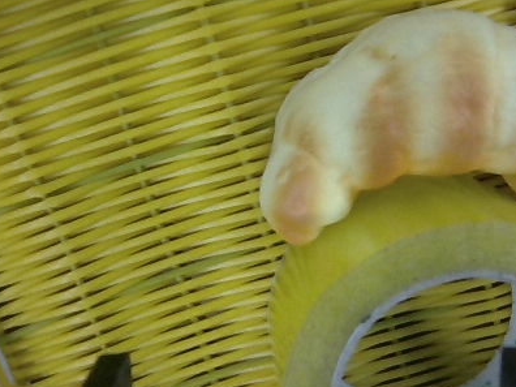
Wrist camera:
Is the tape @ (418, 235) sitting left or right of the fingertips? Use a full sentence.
In this image, the tape @ (418, 235) sits on the gripper's right.
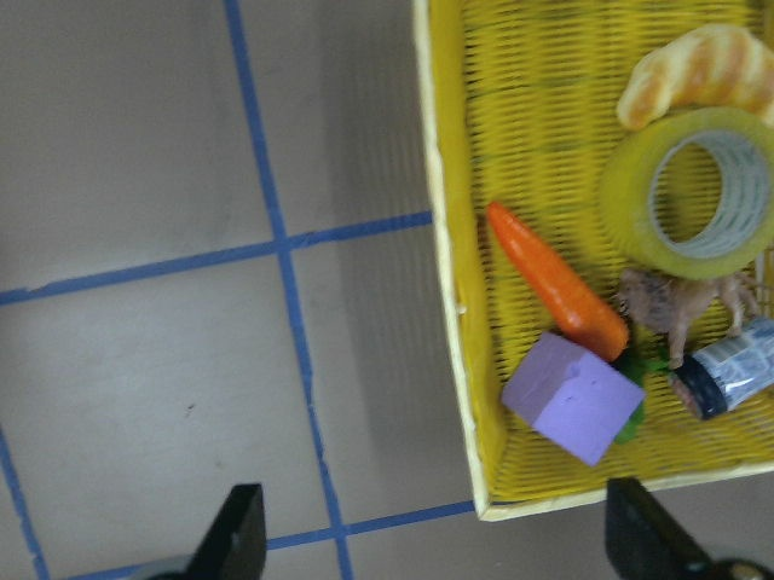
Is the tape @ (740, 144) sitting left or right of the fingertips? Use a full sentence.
In this image, the tape @ (740, 144) sits on the gripper's right.
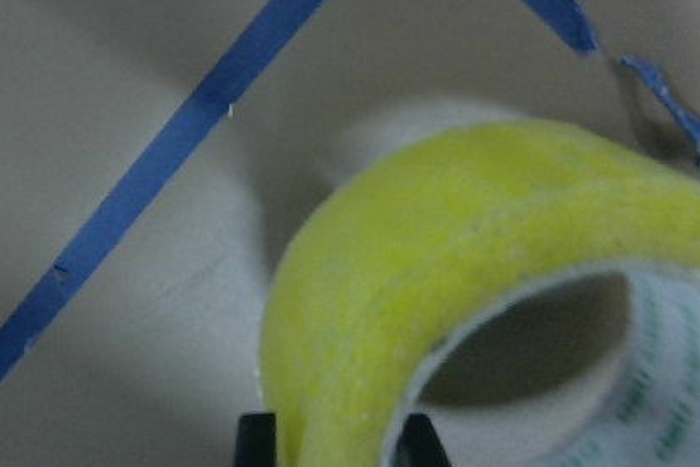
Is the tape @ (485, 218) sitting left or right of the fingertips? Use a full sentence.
In this image, the tape @ (485, 218) sits on the gripper's right.
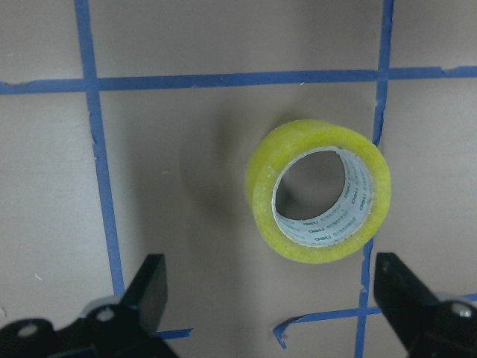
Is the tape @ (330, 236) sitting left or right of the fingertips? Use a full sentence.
In this image, the tape @ (330, 236) sits on the gripper's right.
